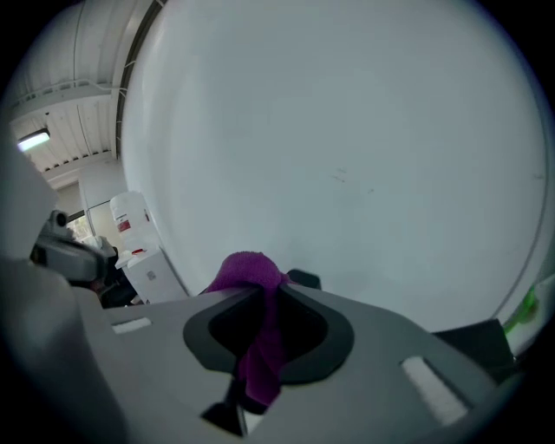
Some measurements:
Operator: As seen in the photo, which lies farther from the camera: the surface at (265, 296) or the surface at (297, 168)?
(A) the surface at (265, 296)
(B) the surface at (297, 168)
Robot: B
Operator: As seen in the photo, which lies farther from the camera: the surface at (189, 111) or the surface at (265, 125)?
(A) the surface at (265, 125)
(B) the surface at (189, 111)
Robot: B
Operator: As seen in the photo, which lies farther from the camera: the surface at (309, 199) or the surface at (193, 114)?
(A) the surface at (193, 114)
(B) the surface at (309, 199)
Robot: A
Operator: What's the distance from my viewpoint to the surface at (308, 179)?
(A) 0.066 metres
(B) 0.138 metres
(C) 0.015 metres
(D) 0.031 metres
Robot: B
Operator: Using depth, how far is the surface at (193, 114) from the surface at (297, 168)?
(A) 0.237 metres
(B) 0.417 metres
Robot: A
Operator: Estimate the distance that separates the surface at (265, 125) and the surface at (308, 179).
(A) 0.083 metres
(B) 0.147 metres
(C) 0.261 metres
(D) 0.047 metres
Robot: A
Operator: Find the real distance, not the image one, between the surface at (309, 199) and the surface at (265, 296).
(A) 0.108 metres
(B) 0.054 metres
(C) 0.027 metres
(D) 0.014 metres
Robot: A
